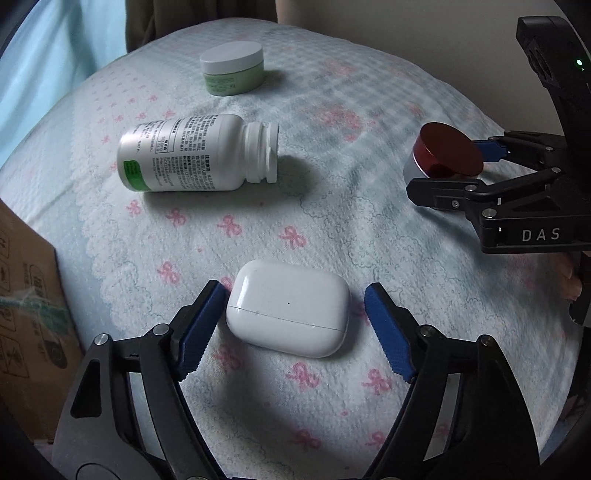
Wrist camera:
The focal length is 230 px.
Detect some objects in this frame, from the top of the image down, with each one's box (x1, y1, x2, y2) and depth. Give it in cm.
green jar with white lid: [200, 41, 264, 96], 17.3 cm
white pill bottle: [117, 114, 279, 192], 11.1 cm
white earbuds case: [226, 260, 350, 358], 9.4 cm

